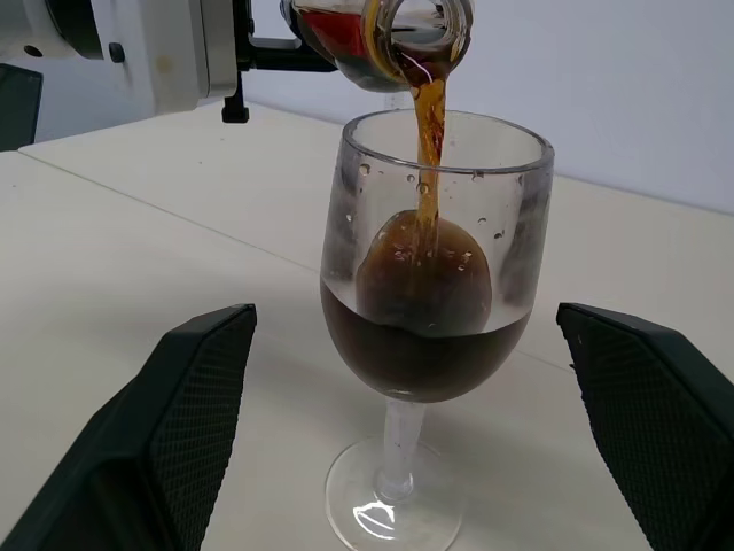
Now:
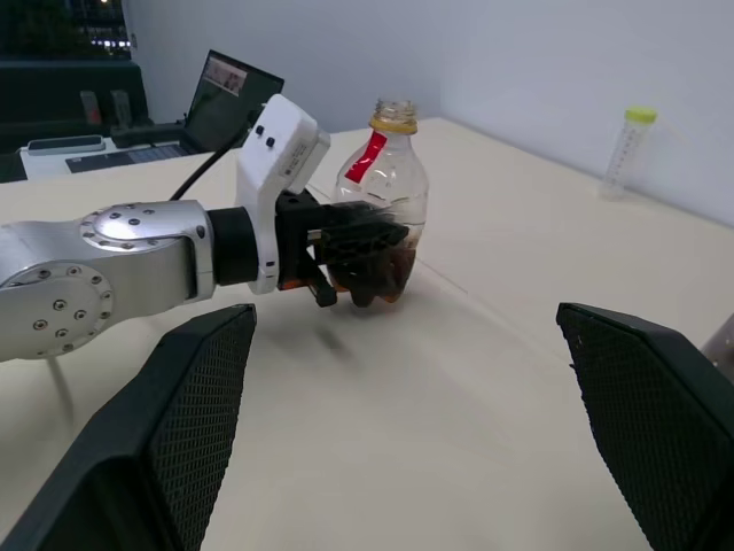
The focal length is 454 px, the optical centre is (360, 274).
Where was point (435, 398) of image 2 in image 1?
hidden
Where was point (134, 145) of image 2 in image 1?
out of view
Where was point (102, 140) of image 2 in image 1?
out of view
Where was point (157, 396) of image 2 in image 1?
on the gripper
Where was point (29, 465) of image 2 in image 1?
out of view
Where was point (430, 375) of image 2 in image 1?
hidden
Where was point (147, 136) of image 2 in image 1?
out of view
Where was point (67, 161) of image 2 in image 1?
out of view
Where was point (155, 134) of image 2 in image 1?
out of view
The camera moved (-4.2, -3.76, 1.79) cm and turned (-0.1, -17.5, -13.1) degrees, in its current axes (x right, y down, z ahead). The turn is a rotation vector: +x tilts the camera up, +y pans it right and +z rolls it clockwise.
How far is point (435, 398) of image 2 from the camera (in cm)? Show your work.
Same point in image 1: hidden, so can't triangulate
Depth by eye ≈ 30.1 cm
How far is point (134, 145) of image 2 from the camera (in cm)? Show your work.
Same point in image 1: out of view, so can't triangulate
Depth by eye ≈ 98.8 cm
